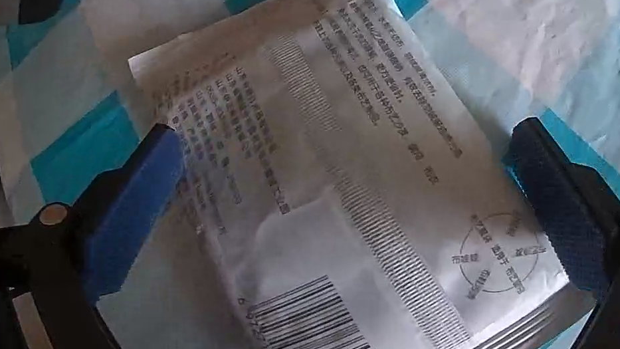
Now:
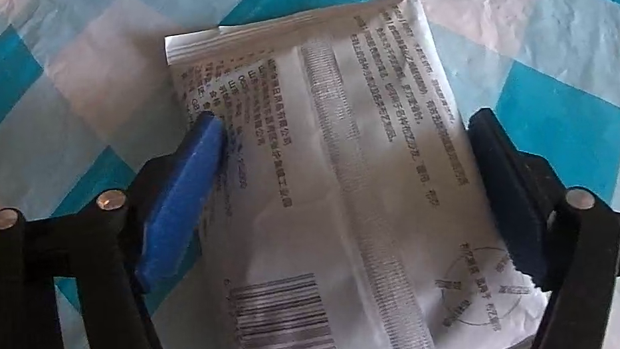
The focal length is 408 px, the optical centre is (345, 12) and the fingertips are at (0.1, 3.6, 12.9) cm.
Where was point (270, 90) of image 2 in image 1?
[244, 98]
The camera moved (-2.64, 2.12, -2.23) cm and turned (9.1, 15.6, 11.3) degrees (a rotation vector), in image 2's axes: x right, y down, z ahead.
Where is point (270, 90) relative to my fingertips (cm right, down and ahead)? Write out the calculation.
Match in image 1: (244, 98)
Lens distortion: small
With the camera's turn undone = (244, 98) rotated by (-9.1, -15.6, -11.3) degrees = (135, 217)
Parallax in x = 135 − 270 = -135 px
Pixels from centre = 135 − 345 = -210 px
Depth = (focal length × move right − pixels from centre × move ahead) / parallax = (408 × (-2.64) − (-210) × (-2.23)) / (-135) = (-1077.12 − 468.3) / (-135) = -1545.42 / (-135) = 11.4 cm
Right of the camera = (x − centre x) × depth / focal length = (270 − 345) × 11.4 / 408 = -2.1 cm
Down from the camera = (y − centre y) × depth / focal length = (90 − 12) × 11.4 / 408 = 2.2 cm
From the fingertips = (right, down, depth) − fingertips = (-2.1, 2.2, 11.4) − (0.1, 3.6, 12.9) = (-2.2, -1.4, -1.5) cm
Would the fingertips close on that exact spot? maybe
